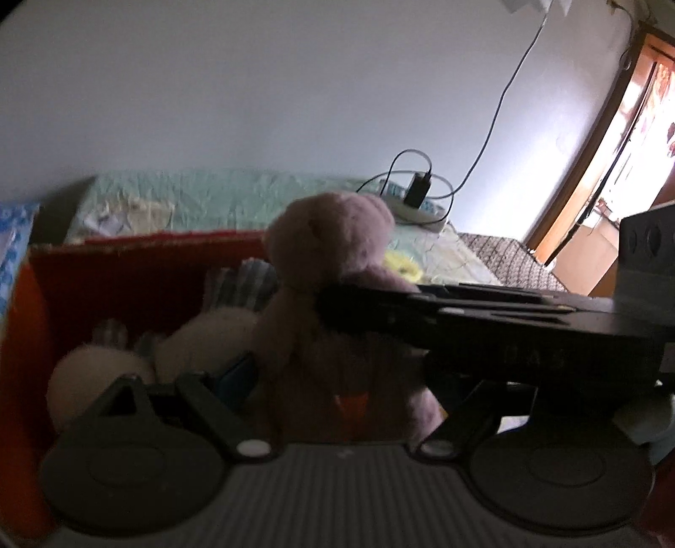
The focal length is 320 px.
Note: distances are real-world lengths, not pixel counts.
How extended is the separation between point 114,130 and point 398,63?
1.867 feet

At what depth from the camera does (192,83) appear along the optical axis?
1.332 feet

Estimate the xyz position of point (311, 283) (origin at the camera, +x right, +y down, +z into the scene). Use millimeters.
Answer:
(-18, 0, 146)

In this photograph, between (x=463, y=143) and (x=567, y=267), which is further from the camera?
(x=567, y=267)

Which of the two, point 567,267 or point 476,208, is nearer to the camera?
point 476,208

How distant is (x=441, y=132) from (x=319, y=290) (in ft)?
2.43

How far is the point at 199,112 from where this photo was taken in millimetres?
451

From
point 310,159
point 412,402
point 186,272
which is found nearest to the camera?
point 412,402

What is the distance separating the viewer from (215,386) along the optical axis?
0.10 metres

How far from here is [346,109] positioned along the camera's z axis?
0.58 m

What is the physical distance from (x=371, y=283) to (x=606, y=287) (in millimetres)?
1568

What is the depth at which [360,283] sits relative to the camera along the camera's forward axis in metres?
0.14

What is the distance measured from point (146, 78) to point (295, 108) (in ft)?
0.96

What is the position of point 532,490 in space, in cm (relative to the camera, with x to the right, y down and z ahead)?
(3.5, 4.0, 4.3)

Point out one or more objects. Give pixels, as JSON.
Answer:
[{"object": "wooden door", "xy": [611, 169]}]

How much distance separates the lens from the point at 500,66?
622 mm

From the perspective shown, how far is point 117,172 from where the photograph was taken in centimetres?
43.3

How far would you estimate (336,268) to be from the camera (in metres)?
0.14
